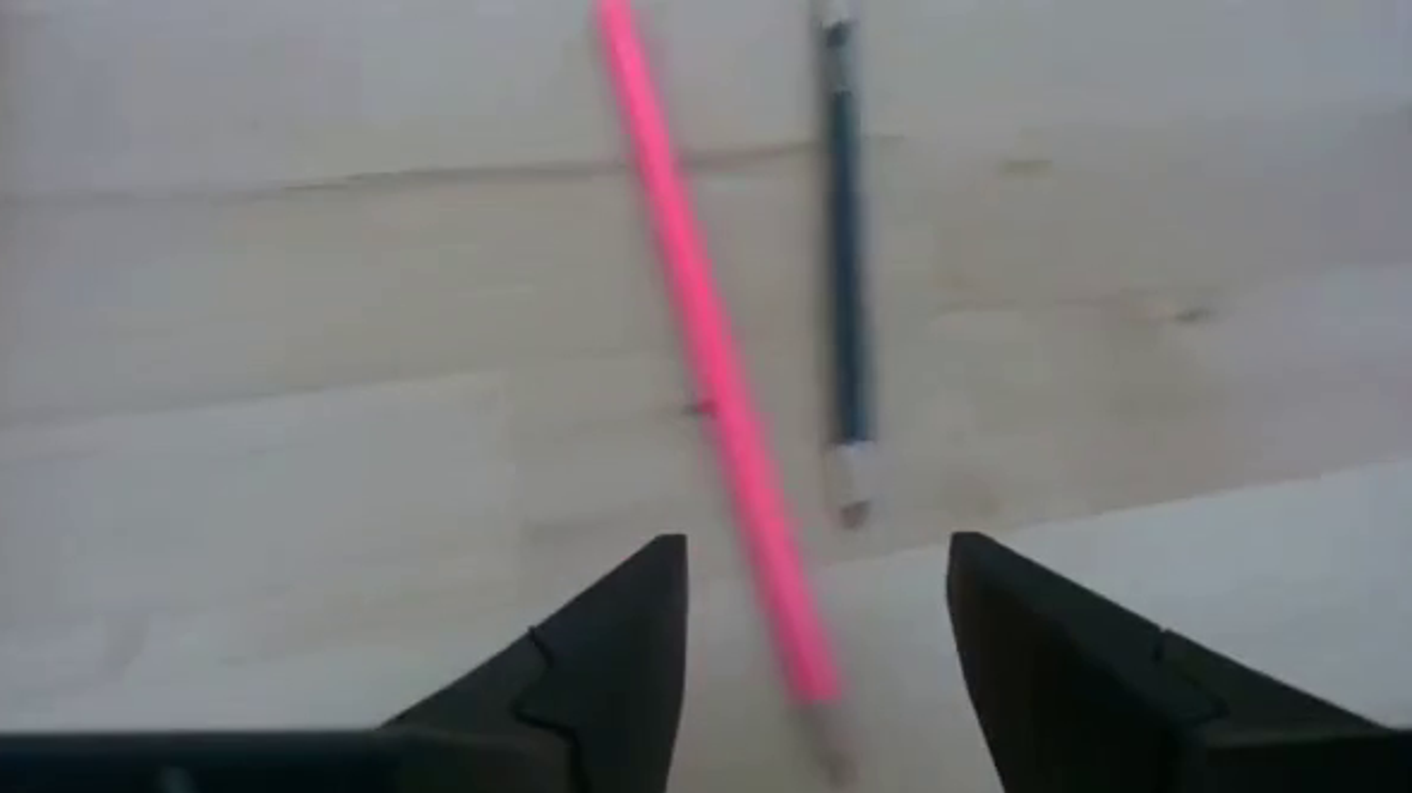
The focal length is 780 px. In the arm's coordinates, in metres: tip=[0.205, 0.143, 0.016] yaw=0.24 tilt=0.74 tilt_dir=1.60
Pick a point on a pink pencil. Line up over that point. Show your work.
Pink pencil: pixel (708, 360)
Where the gripper would land: (775, 610)
Gap right in the picture ≈ -0.013 m
Gap up in the picture ≈ 0.051 m
Picture right, in the arm's axes = (cos(yaw), sin(yaw)) = (cos(0.24), sin(0.24)) = (0.971, 0.238)
Picture up, in the arm's axes = (-sin(yaw), cos(yaw)) = (-0.238, 0.971)
Move = gap right × picture right + gap up × picture up = -0.013 × (0.971, 0.238) + 0.051 × (-0.238, 0.971) = (-0.025, 0.046) m
Target = tip + move = (0.205, 0.143) + (-0.025, 0.046) = (0.180, 0.189) m
Distance to move = √((-0.025)² + 0.046²) = 0.052 m
Lined up before moving (within 0.02 m)? 0.052 ≥ 0.02, so no
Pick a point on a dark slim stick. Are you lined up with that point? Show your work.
Dark slim stick: pixel (842, 240)
Where the gripper would land: (775, 610)
Gap right in the picture ≈ 0.017 m
Gap up in the picture ≈ 0.083 m
Picture right, in the arm's axes = (cos(yaw), sin(yaw)) = (cos(0.24), sin(0.24)) = (0.971, 0.238)
Picture up, in the arm's axes = (-sin(yaw), cos(yaw)) = (-0.238, 0.971)
Move = gap right × picture right + gap up × picture up = 0.017 × (0.971, 0.238) + 0.083 × (-0.238, 0.971) = (-0.003, 0.085) m
Target = tip + move = (0.205, 0.143) + (-0.003, 0.085) = (0.202, 0.228) m
Distance to move = √((-0.003)² + 0.085²) = 0.085 m
Lined up (within 0.02 m)? 0.085 ≥ 0.02, so no
